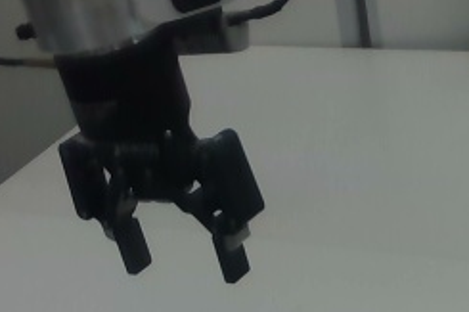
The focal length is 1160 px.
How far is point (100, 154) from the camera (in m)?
0.781
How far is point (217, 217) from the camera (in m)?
0.752
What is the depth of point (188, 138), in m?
0.740
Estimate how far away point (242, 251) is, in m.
0.772
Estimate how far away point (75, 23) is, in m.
0.687
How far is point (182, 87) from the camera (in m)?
0.744
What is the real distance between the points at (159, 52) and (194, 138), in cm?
5.7
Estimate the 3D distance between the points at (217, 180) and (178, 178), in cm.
3.6
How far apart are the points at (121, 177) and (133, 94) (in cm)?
7.1
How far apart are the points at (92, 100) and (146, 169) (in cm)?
5.7
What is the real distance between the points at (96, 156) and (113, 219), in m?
0.047
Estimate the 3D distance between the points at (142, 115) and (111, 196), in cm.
8.4
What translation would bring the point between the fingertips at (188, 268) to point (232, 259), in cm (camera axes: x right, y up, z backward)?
3.4, 0.5, 4.1
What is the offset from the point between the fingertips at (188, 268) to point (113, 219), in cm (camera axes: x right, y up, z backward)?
-5.1, 3.4, 0.4
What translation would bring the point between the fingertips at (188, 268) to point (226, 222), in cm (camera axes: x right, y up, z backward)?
3.2, 2.7, 5.6
